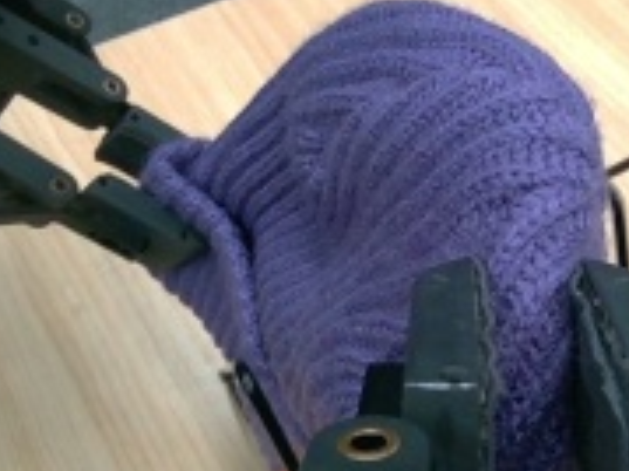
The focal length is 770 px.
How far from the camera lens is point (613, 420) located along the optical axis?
7.6 centimetres

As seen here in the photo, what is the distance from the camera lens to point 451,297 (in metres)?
0.093

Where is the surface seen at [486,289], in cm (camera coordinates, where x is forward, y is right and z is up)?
(9.9, 2.3, -0.7)

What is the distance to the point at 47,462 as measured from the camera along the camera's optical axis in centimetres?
34.4

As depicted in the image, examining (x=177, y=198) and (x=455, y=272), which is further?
(x=177, y=198)

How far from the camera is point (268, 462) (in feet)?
1.048

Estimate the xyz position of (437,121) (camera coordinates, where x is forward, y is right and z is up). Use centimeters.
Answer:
(13.6, 2.2, 2.0)

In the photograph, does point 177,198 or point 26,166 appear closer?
point 26,166

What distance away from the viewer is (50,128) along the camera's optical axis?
1.486ft

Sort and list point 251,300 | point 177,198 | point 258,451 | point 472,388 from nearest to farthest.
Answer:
point 472,388 < point 251,300 < point 177,198 < point 258,451

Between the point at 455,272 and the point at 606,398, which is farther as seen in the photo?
the point at 455,272

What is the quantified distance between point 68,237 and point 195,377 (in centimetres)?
10.6

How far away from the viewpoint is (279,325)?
18.8 centimetres

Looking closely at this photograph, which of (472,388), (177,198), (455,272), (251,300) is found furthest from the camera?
(177,198)

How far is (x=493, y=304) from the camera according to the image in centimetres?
10.0

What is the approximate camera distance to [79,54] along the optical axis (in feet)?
0.782

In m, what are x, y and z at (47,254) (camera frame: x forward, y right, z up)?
(0.405, -0.127, -0.010)

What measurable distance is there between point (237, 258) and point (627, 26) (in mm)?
352

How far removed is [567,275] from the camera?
10.6 cm

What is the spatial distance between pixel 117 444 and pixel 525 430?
0.283 m

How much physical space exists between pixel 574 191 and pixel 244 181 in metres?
0.116

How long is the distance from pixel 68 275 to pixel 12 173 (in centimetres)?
19.6

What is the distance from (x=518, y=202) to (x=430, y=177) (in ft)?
0.073
